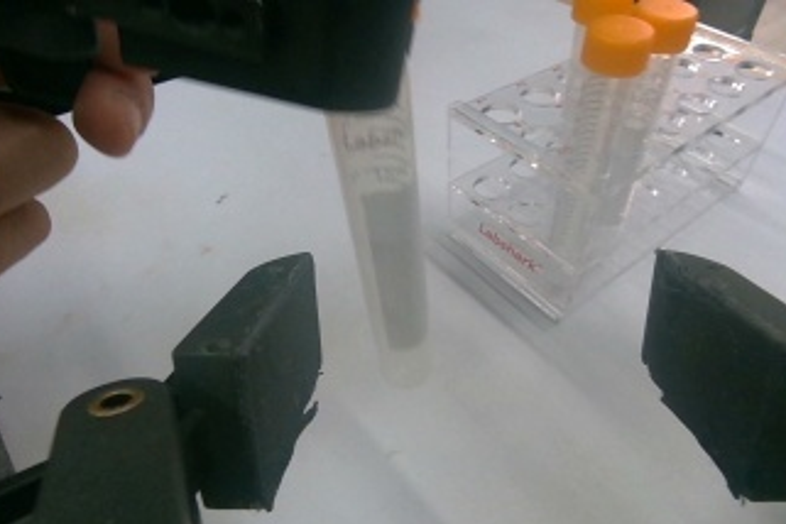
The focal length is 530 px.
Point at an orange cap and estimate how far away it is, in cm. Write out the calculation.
Position in the image: (620, 35)
Endpoints: (587, 38), (649, 54)
Apparent size = √((649 − 587)² + (54 − 38)²) = 64 px
Actual size ≈ 1.9 cm
Distance = focal length × actual size ÷ apparent size = 530 × 1.9 ÷ 64 = 15.7 cm
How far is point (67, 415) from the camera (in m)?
0.066
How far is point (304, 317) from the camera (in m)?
0.093
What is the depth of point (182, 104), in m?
0.365
